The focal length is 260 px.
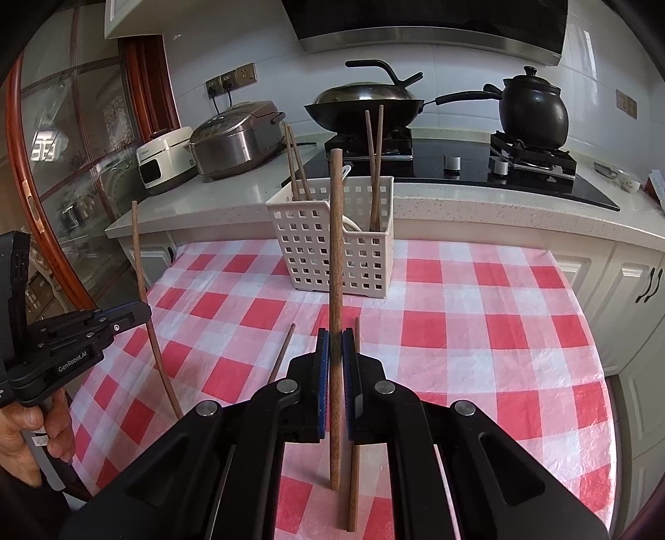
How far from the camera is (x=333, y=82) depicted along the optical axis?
752 mm

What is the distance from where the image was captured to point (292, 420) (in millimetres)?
69

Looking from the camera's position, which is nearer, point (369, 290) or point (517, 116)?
point (369, 290)

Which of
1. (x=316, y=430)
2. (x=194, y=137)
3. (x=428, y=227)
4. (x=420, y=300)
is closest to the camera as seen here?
(x=316, y=430)

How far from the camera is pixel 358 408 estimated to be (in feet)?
0.239

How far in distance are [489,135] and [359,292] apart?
0.828 metres

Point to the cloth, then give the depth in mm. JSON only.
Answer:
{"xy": [457, 324], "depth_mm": 296}

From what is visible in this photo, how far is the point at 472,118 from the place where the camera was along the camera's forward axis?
706mm

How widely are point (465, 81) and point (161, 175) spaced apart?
1160 mm

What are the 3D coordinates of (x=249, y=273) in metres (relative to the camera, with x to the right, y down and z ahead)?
(-0.154, -0.003, 0.452)

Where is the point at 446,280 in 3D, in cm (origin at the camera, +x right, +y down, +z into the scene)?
(16.9, 0.8, 36.1)

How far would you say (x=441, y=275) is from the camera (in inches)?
14.63

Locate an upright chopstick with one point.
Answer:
[336,232]

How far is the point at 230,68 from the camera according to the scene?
75.0cm

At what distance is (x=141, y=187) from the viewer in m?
1.060

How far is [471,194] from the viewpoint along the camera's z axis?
371 mm

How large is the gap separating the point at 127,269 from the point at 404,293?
1200 mm

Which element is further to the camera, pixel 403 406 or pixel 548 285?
pixel 548 285

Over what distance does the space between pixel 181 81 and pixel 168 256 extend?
89.9 cm
